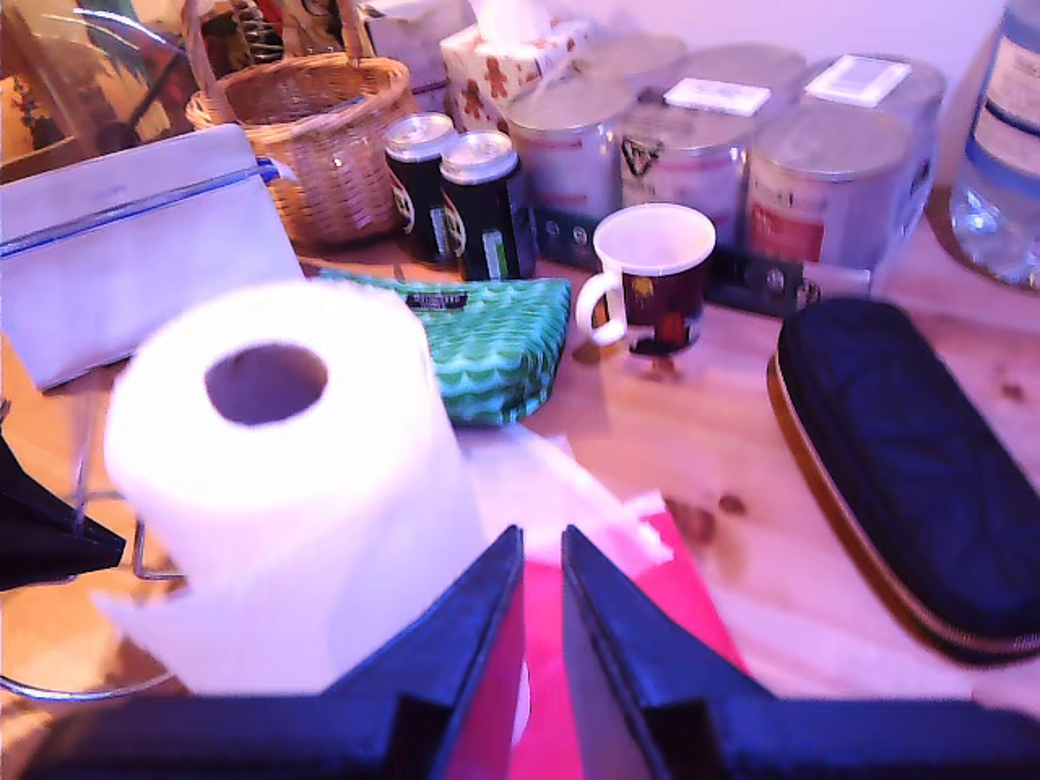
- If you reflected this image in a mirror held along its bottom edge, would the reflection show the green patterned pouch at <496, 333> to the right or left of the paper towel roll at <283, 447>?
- right
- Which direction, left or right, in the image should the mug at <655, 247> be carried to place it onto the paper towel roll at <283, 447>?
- left
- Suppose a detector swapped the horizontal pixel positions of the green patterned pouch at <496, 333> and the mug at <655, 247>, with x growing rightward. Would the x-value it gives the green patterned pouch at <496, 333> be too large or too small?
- too large
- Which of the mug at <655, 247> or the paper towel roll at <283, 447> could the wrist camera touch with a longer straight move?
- the mug
